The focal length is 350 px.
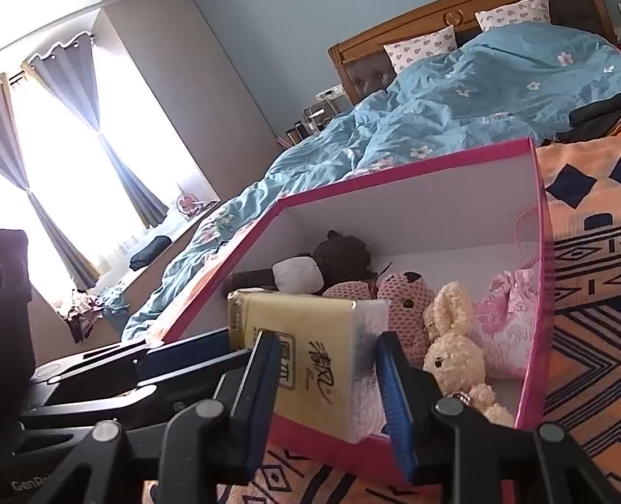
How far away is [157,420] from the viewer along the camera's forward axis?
0.106m

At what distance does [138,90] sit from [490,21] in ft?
7.739

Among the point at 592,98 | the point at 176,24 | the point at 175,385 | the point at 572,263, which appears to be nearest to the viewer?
the point at 175,385

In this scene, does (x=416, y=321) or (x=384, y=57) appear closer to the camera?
(x=416, y=321)

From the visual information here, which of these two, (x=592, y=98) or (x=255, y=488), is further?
(x=592, y=98)

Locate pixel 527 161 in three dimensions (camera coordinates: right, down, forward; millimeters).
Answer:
(169, -71, 230)

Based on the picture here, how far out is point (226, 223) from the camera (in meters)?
1.264

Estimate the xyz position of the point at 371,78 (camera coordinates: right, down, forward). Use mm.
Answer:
(380, -1115, 2027)

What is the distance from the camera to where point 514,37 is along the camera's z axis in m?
1.127

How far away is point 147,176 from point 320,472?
2.670 meters

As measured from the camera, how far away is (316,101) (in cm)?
250.8

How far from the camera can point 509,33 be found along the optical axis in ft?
3.769

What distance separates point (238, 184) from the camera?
270.1 cm

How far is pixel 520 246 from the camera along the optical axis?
0.284m

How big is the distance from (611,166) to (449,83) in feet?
3.403

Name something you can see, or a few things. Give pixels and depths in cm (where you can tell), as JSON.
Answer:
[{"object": "pink pouch", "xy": [510, 318], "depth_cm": 20.1}, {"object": "gold tissue pack", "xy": [305, 313], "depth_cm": 12.8}, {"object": "cream bunny", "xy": [453, 347], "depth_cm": 18.7}, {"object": "open pink box", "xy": [397, 165]}]

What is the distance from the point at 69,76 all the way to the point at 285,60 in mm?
1711

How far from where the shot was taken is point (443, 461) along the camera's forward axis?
62 mm
